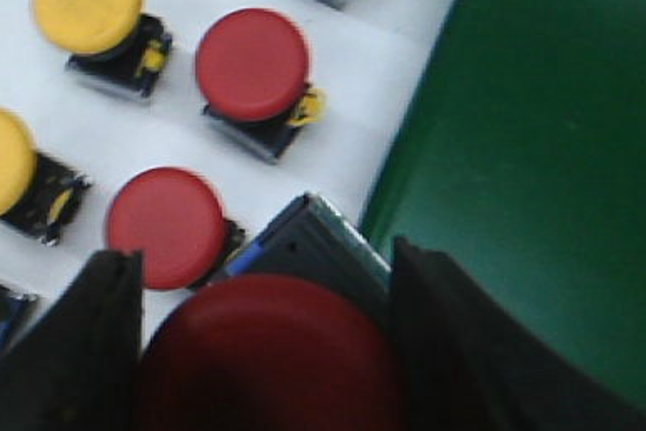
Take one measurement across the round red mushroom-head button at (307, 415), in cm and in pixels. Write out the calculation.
Physical size ≈ 3.6 cm
Endpoints: (137, 415), (401, 415)
Apparent size = 401 - 137 = 264 px
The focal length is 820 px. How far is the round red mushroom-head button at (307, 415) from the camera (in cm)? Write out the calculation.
Depth = focal length * physical size / apparent size = 820 * 3.6 / 264 = 11.2 cm
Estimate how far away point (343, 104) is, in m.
0.341
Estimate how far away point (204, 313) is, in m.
0.114
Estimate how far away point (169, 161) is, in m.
0.339
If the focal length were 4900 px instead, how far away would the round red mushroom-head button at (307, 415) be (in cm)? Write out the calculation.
Depth = focal length * physical size / apparent size = 4900 * 3.6 / 264 = 66.8 cm
